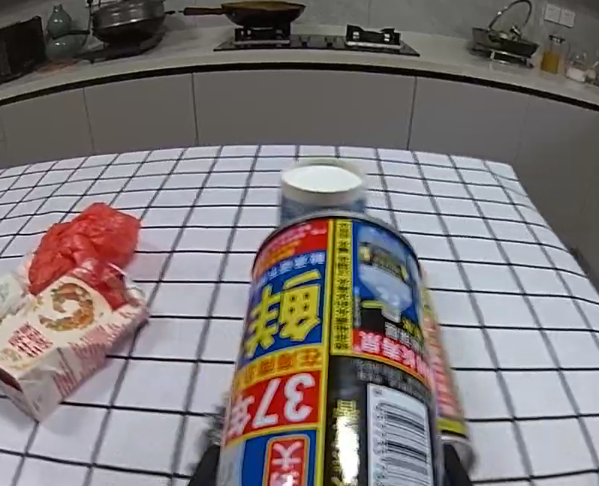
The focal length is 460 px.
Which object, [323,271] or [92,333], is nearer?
[323,271]

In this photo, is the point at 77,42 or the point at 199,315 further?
the point at 77,42

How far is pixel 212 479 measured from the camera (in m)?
0.09

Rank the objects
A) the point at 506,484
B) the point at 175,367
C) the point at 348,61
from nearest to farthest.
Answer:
the point at 506,484, the point at 175,367, the point at 348,61

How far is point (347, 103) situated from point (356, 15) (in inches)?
25.07

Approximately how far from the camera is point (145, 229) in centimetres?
39.3

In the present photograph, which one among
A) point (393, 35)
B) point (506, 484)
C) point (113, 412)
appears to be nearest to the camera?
point (506, 484)

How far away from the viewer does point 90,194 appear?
1.521ft

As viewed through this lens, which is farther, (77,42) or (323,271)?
(77,42)

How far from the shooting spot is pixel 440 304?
1.004 ft

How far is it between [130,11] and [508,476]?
1.96 m

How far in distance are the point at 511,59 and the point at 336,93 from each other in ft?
2.64

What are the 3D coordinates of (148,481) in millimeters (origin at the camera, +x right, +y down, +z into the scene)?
(-76, 112, 193)

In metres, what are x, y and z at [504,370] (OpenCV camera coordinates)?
(0.126, 0.075, 0.254)

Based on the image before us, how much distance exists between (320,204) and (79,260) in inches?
6.62

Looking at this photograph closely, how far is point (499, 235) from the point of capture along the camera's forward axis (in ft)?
1.28

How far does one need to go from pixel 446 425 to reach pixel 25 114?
6.347 ft

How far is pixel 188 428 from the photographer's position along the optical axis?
22.1 centimetres

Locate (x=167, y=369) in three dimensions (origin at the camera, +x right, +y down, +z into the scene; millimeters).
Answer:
(-79, 72, 256)

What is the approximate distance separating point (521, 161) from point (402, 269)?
176.8 cm

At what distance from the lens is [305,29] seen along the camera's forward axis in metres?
1.89

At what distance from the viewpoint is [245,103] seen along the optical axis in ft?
5.20

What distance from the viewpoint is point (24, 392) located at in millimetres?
208
